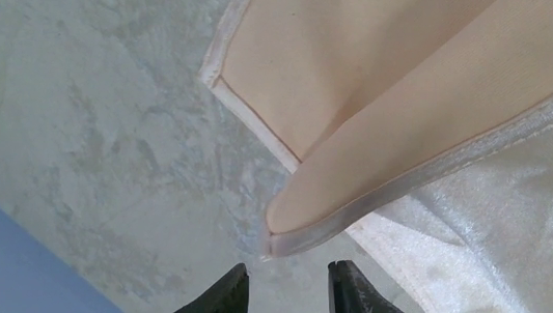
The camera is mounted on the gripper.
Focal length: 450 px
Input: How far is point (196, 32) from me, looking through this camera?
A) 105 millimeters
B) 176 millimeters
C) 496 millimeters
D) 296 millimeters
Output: B) 176 millimeters
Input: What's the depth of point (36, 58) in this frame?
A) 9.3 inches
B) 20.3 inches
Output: A) 9.3 inches
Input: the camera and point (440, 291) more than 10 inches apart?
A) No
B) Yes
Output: A) No
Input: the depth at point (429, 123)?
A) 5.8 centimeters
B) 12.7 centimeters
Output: B) 12.7 centimeters
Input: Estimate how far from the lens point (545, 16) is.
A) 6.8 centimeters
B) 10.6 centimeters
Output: B) 10.6 centimeters
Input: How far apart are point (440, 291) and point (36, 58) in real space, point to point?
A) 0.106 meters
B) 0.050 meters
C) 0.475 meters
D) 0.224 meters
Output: D) 0.224 meters
